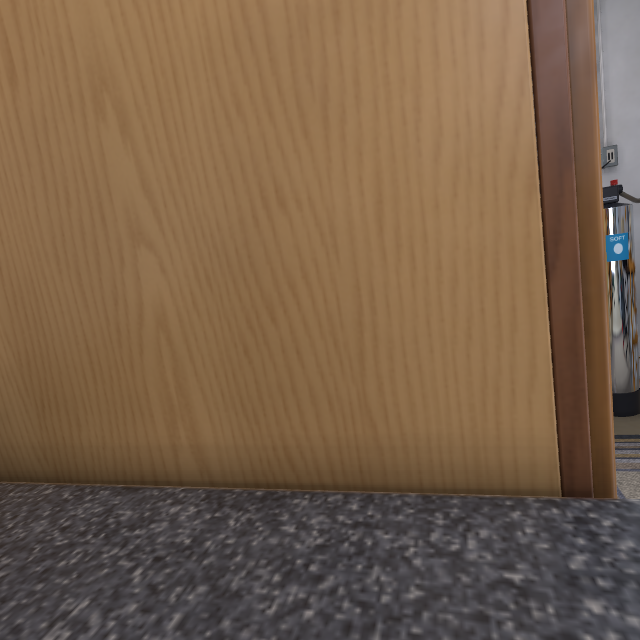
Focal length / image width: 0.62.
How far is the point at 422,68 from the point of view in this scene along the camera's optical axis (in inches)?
9.27

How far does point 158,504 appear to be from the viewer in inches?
12.30

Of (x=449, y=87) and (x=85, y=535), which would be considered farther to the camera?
(x=85, y=535)

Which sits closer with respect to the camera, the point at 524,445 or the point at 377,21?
the point at 377,21

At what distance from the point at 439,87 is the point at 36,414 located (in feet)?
1.414

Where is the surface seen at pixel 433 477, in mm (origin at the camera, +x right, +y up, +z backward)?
(79, -110, -282)

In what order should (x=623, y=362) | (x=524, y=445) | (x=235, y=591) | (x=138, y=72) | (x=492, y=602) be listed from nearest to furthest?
1. (x=492, y=602)
2. (x=235, y=591)
3. (x=524, y=445)
4. (x=138, y=72)
5. (x=623, y=362)

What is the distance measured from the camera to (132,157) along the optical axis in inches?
11.83

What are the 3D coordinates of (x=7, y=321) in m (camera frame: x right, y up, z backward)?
(-0.285, -0.001, -0.370)

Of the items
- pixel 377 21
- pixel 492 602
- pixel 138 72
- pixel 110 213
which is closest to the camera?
pixel 492 602

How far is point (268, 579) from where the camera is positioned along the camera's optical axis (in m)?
0.221

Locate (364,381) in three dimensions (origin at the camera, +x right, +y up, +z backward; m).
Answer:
(0.031, -0.043, -0.283)

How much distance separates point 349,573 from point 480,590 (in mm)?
65

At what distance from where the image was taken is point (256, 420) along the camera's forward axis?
315 millimetres

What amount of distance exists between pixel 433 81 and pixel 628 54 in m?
2.762

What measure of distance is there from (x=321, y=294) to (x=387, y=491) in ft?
0.495

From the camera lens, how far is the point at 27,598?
235 mm

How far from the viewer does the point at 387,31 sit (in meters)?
0.237

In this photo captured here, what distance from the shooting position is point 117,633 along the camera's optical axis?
0.202 m

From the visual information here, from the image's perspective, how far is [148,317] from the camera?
0.325m

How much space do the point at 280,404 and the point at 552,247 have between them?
0.208 m

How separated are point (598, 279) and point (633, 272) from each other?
2.261 m
